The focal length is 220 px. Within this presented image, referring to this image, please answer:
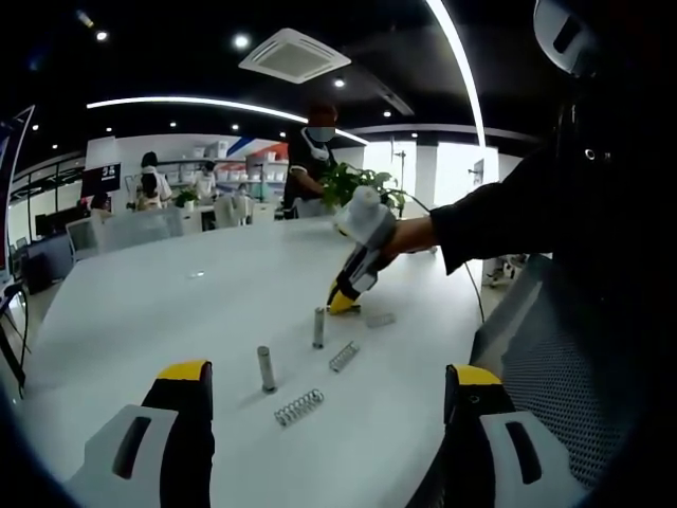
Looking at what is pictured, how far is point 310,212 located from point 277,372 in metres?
1.478

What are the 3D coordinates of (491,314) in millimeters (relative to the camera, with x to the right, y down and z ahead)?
(271, 92, 311)

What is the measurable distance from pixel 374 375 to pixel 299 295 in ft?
0.773

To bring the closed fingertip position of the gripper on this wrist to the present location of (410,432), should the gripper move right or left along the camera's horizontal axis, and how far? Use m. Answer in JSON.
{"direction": "right", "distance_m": 0.069}

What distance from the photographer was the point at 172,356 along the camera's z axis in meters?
0.223

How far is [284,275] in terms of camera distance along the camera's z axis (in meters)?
0.534

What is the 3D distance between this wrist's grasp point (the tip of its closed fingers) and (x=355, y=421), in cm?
11.6

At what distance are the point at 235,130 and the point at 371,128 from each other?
3215mm

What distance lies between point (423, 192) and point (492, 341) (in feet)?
16.413

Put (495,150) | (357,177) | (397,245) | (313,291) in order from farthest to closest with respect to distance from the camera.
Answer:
(495,150) > (357,177) > (313,291) > (397,245)

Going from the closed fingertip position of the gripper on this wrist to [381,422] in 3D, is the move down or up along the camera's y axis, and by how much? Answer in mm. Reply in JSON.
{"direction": "down", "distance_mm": 99}

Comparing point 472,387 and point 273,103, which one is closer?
point 472,387

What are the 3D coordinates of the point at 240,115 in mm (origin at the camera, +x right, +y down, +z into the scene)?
(-2137, -3295, 3945)

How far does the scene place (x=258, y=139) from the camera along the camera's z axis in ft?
14.691

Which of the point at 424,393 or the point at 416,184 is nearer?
the point at 424,393

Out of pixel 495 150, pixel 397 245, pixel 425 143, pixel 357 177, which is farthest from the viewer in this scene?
pixel 425 143

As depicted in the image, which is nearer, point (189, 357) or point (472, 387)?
point (472, 387)

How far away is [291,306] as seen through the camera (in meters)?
0.390

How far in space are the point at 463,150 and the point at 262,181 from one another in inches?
171.90

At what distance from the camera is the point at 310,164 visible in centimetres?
145.9

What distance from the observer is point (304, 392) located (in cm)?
21.1

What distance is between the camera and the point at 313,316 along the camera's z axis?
362mm

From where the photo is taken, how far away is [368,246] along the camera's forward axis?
31.6cm

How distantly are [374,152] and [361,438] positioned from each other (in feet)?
19.652

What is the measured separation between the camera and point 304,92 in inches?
130.06

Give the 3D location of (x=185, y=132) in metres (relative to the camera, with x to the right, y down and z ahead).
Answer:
(-3.223, -2.777, 3.421)

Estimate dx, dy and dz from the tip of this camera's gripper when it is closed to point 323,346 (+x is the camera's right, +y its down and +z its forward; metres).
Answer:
(-0.020, 0.056, 0.172)
